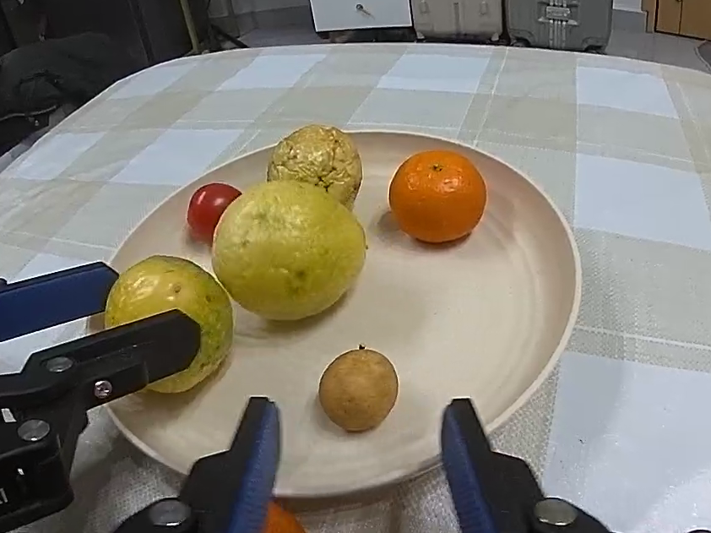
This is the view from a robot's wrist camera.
Input: quick one: x, y, z of the tangerine from the camera in mm? axes x right, y down, z forward.
Output: [34, -40, 228]
